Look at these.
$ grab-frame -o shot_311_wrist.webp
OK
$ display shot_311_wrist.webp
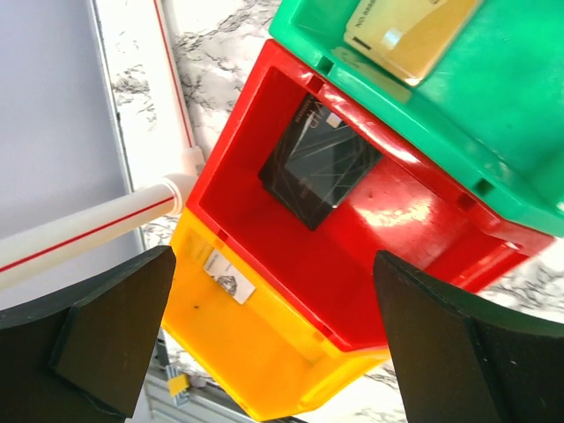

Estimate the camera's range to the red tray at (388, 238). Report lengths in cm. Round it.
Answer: Around 26 cm.
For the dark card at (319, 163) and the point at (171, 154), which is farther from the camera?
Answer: The point at (171, 154).
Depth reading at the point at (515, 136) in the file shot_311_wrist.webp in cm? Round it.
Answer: Around 20 cm.
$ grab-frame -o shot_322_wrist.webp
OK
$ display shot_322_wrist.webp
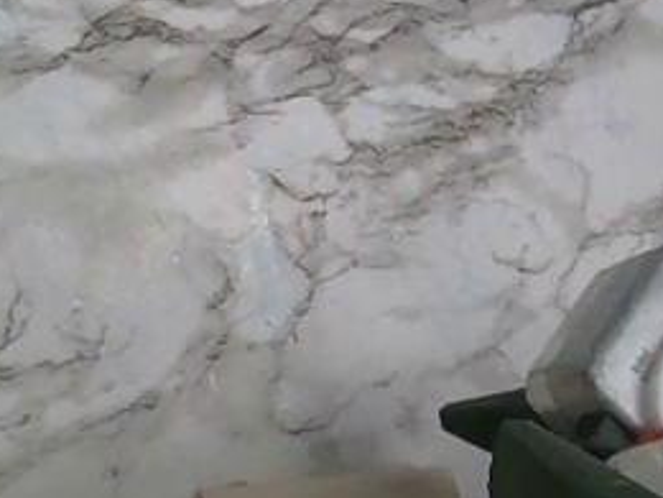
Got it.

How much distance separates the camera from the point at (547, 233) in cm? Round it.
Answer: Around 46 cm.
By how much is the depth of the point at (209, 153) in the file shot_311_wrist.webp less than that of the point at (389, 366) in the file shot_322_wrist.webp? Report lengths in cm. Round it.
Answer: 9 cm.
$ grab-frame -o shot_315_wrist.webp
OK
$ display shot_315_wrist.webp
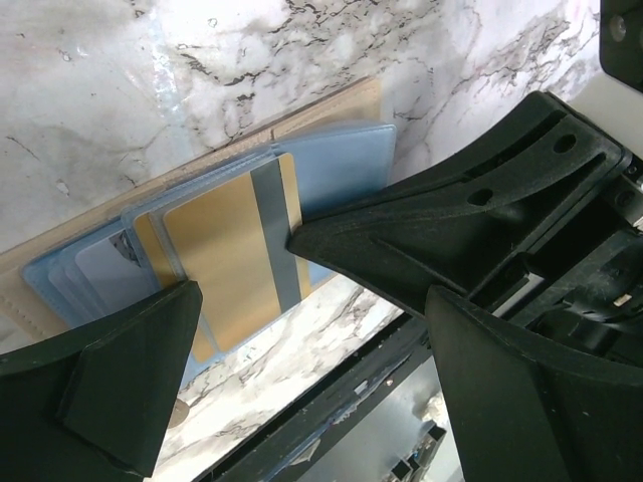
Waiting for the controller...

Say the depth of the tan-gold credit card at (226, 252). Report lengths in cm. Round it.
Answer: Around 15 cm.
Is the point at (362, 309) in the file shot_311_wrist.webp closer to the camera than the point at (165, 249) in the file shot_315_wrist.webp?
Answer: No.
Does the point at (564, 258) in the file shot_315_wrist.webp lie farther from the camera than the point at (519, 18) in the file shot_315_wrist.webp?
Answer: No.
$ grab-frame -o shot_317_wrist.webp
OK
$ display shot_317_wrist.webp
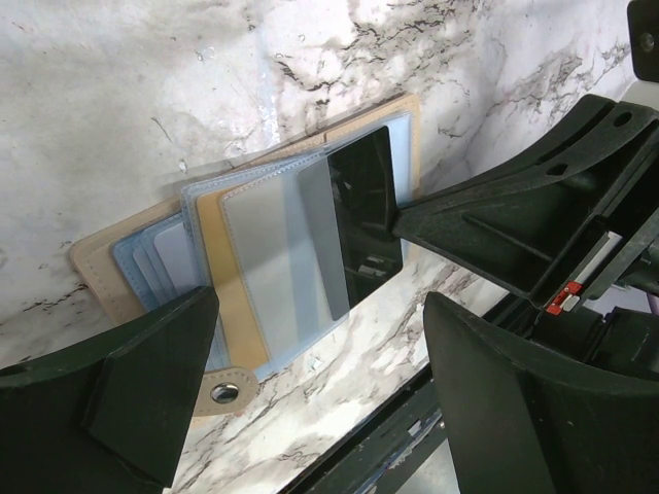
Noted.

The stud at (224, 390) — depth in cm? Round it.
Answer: Around 15 cm.
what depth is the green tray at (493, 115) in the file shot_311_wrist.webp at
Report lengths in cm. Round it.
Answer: Around 20 cm.
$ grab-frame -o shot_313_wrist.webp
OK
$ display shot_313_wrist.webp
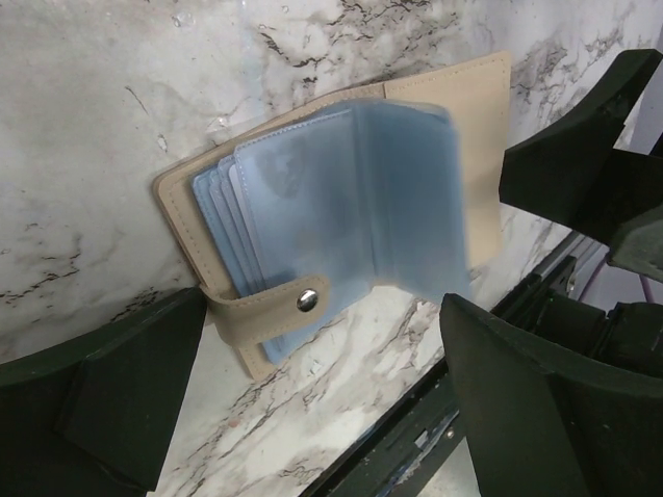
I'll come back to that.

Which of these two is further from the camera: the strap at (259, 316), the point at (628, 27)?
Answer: The point at (628, 27).
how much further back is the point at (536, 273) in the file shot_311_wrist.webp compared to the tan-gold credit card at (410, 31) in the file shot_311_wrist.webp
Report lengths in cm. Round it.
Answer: Around 3 cm.
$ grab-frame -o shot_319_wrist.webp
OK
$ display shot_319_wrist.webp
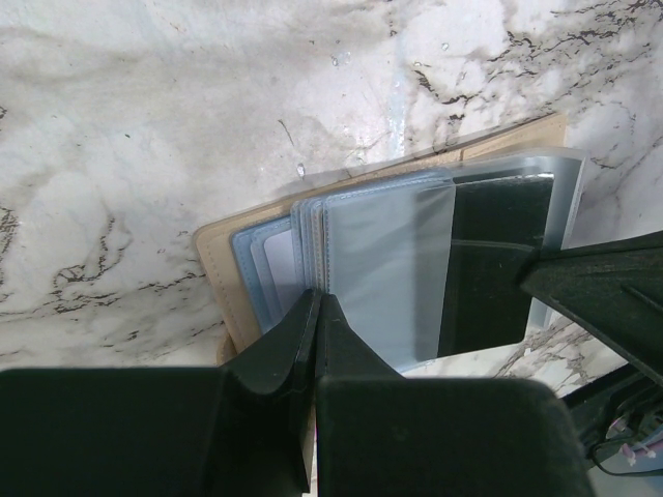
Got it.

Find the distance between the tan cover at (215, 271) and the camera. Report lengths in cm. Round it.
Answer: Around 14 cm.
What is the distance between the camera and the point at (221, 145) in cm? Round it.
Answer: Around 12 cm.
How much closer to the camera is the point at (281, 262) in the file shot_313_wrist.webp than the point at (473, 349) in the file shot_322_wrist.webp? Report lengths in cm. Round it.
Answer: 27 cm.
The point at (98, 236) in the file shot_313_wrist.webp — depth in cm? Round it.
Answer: Around 12 cm.
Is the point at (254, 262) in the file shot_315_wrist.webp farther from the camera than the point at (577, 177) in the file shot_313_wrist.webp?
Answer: No.
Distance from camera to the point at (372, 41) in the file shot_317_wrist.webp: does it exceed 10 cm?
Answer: Yes.
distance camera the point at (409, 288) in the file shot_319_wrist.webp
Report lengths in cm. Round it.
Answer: Around 16 cm.
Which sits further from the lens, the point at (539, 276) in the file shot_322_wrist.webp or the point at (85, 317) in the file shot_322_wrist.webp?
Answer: The point at (539, 276) in the file shot_322_wrist.webp.
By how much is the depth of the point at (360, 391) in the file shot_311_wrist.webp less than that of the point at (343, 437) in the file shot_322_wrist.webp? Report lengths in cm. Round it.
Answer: 7 cm.
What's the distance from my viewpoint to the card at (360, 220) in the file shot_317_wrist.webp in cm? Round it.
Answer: Around 19 cm.
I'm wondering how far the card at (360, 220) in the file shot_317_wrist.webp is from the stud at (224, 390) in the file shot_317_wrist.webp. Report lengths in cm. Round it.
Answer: Around 10 cm.
